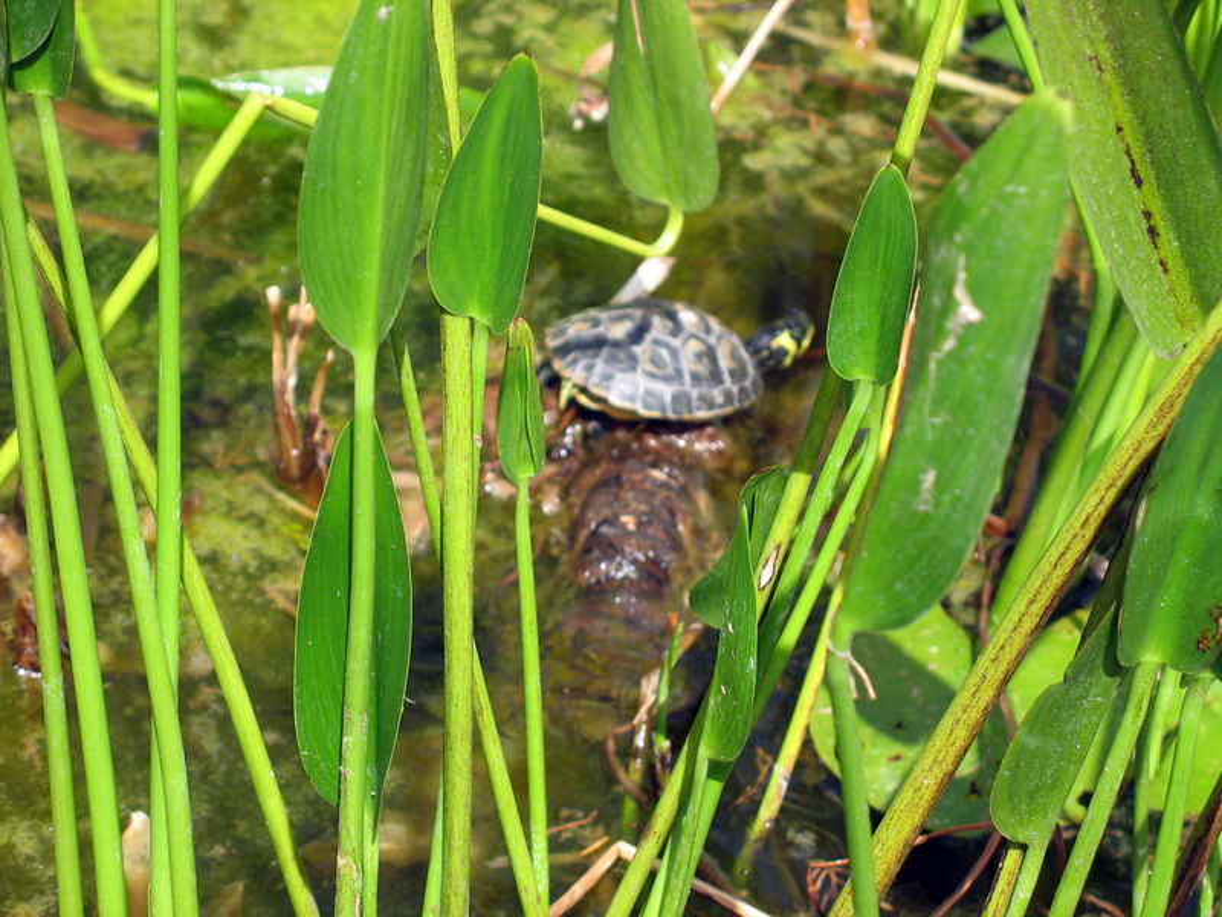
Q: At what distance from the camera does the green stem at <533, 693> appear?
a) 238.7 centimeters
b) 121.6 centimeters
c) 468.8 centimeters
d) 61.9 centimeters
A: d
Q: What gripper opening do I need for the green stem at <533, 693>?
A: 0.6 centimeters
